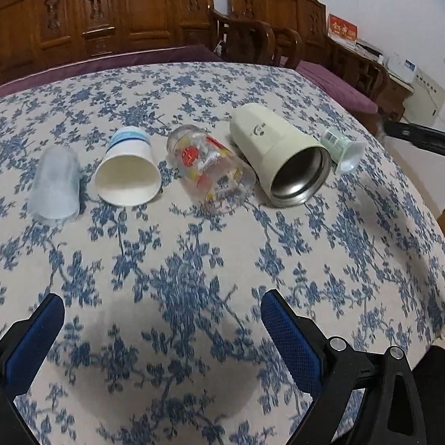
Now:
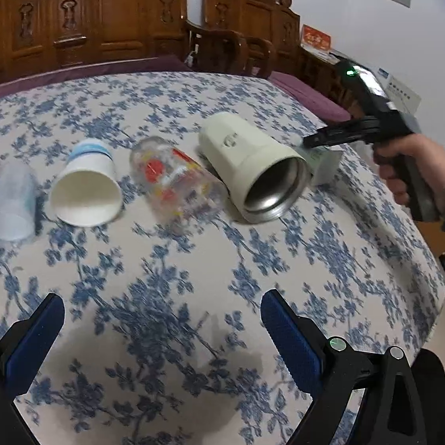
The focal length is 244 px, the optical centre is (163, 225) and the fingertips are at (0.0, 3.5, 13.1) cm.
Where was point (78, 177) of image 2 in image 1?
[119, 161]
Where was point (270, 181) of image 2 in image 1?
[296, 168]
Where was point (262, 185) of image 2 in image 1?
[288, 173]
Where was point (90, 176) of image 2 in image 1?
[130, 161]
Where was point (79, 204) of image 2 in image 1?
[121, 186]
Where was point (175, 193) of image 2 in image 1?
[209, 177]
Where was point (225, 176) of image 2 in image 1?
[254, 163]
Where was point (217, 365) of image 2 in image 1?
[242, 334]
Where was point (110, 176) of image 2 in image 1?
[151, 161]
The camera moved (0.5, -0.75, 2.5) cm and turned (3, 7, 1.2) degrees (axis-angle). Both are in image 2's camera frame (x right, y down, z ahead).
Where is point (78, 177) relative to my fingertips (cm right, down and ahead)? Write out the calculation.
Same point in image 1: (119, 161)
Lens distortion: too large to triangulate
Depth by eye ≈ 20.8 cm
Right of the camera ≈ -7.7 cm
Down from the camera ≈ -4.3 cm
From the fingertips = (right, down, depth) - fingertips = (-7.7, -4.3, 20.8) - (0.0, 3.5, 13.1) = (-7.7, -7.8, 7.7) cm
Between the fingers? no
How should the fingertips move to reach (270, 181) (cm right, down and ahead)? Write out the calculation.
Same point in image 1: (296, 168)
Lens distortion: too large to triangulate
Depth by eye ≈ 27.5 cm
Right of the camera ≈ 13.1 cm
Down from the camera ≈ -5.4 cm
From the fingertips = (right, down, depth) - fingertips = (13.1, -5.4, 27.5) - (0.0, 3.5, 13.1) = (13.1, -8.9, 14.4) cm
Between the fingers? no
